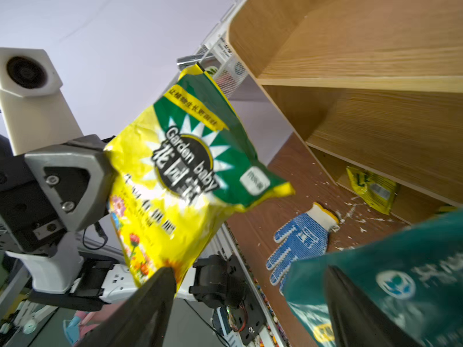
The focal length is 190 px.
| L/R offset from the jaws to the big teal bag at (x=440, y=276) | Right by 104 millimeters |
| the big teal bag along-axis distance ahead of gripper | 8 millimeters |
